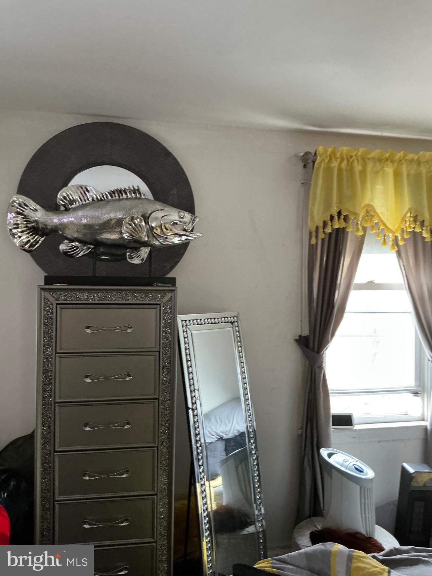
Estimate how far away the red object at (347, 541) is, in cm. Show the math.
Edges: (309, 535), (384, 547)
Actual size ≈ 30.8 cm
Size in pixels = √((384 - 309)² + (547 - 535)²) = 76 px
Focal length ≈ 470 px
Distance from the camera = focal length · actual size / size in pixels = 470 · 30.8 / 76 = 190.5 cm
